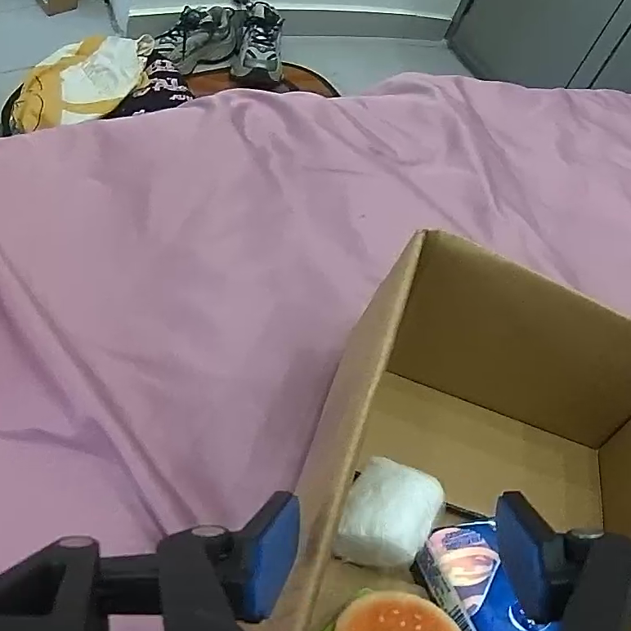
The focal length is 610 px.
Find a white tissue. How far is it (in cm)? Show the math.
Position in the image: (396, 502)
Endpoints: (370, 565), (408, 467)
Size in pixels = sqrt((408 - 370)^2 + (565 - 467)^2) = 105 px
True size: about 4.2 cm
Distance from the camera = focal length * true size / size in pixels = 610 * 4.2 / 105 = 24.4 cm
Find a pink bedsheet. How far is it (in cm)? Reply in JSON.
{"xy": [87, 328], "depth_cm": 26.7}
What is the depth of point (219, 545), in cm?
9.9
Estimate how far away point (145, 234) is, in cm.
31.0
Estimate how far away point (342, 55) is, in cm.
133.2
